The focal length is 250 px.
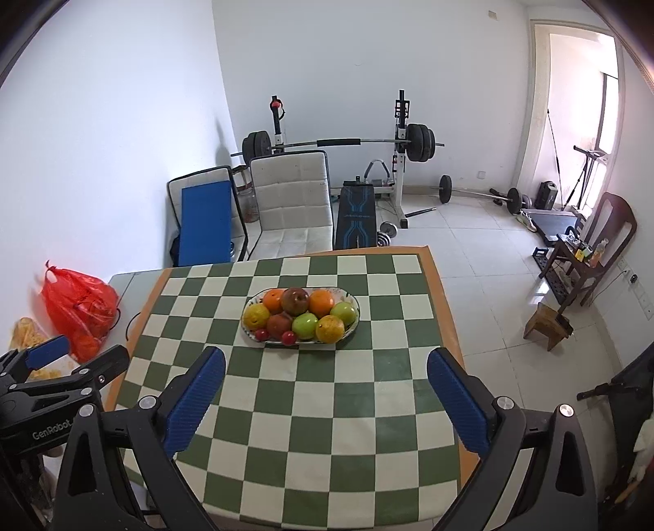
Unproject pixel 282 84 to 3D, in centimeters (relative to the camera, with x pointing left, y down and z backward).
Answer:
(35.7, -163.6, -165.6)

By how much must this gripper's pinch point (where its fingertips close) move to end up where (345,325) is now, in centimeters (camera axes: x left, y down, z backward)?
(-4.2, 6.7, -40.2)

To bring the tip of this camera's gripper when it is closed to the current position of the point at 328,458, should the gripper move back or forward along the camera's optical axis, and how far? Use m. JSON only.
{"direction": "forward", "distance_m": 0.239}

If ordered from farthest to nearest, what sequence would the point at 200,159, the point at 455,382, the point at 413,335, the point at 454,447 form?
the point at 200,159
the point at 413,335
the point at 454,447
the point at 455,382

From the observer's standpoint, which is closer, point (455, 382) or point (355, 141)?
point (455, 382)

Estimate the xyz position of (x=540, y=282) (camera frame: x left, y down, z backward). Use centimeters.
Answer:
(-170.5, 4.0, -145.8)

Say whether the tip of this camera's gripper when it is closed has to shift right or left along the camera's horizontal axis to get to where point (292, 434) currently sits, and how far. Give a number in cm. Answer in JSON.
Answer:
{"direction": "left", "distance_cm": 6.2}

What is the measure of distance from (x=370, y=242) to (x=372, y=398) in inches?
52.91

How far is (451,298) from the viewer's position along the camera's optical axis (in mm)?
1463

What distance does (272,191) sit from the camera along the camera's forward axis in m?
1.234

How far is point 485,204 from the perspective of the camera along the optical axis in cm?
224.9

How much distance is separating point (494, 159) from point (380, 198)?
136.7 centimetres

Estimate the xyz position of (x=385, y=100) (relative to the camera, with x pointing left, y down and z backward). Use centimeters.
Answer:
(-52.1, -152.9, -174.1)

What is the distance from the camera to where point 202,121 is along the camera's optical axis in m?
1.420

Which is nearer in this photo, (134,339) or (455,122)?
(134,339)

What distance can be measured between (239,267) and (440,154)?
2.248 m

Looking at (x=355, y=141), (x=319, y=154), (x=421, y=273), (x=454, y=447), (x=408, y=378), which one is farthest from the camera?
(x=355, y=141)

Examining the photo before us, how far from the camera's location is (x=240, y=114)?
1842 mm

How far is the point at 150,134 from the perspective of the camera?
91.2 centimetres

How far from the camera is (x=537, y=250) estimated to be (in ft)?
5.294

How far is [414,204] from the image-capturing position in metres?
2.264

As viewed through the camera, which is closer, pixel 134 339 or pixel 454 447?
pixel 454 447

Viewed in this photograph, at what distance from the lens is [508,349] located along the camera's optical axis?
3.787ft

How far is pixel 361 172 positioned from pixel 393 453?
228.2 cm

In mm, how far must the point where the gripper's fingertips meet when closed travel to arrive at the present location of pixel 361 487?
386

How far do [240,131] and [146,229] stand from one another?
1.468 m

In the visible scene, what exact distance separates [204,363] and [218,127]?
216.9cm
